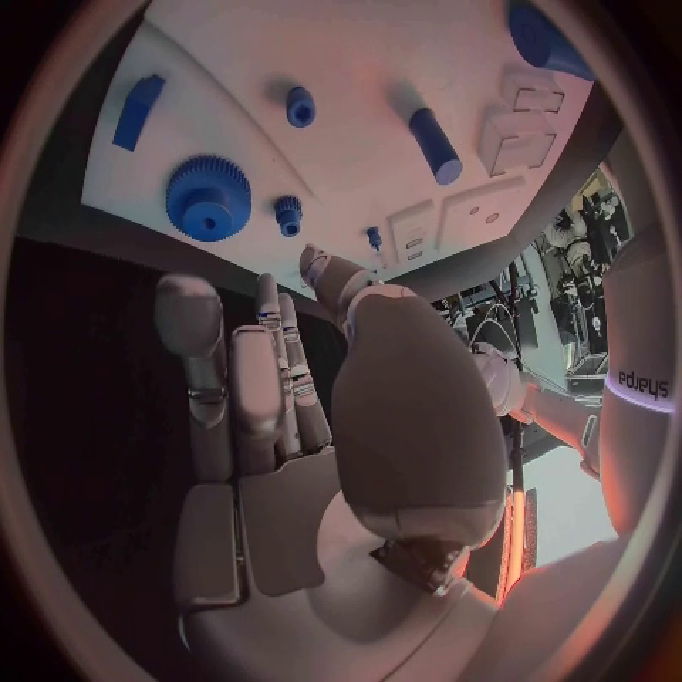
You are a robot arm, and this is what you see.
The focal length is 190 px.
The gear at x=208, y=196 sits 9 centimetres from the camera.
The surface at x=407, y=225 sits 19 centimetres from the camera.
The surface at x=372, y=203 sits 17 centimetres from the camera.
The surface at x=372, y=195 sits 15 centimetres from the camera.
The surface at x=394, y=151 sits 10 centimetres from the camera.
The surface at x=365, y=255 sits 25 centimetres from the camera.
